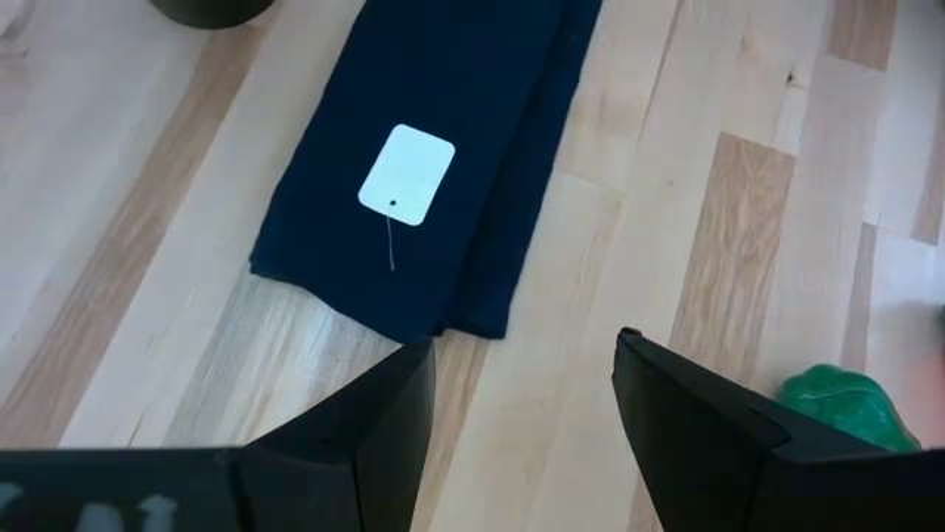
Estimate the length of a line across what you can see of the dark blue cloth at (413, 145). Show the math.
Real size ≈ 12.8 cm
Edge pixels: (314, 117), (547, 184)
Size in the image = sqrt((547 - 314)^2 + (184 - 117)^2) = 242 px
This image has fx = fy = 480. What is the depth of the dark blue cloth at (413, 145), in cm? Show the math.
Distance from the camera = focal length * real size / size in the image = 480 * 12.8 / 242 = 25.4 cm
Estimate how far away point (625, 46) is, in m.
0.283
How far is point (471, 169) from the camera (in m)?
0.249
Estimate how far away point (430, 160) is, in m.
0.249
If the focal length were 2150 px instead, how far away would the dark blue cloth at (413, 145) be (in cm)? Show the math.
Distance from the camera = focal length * real size / size in the image = 2150 * 12.8 / 242 = 113.7 cm
